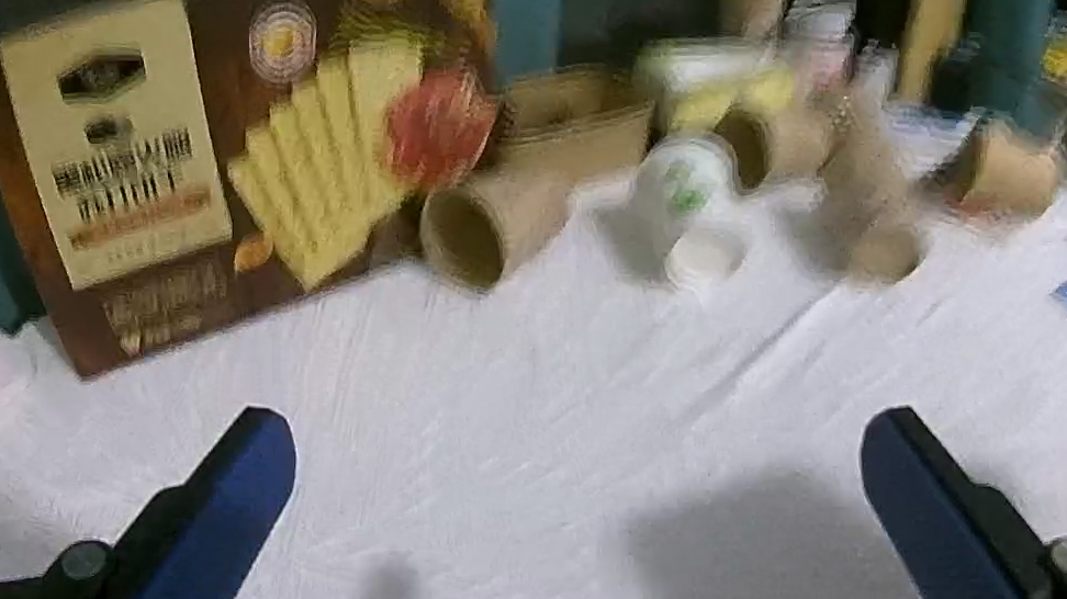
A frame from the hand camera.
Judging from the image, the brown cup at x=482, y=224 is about 0.11 m long.
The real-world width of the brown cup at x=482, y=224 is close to 0.07 m.
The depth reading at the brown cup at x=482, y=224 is 0.45 m.
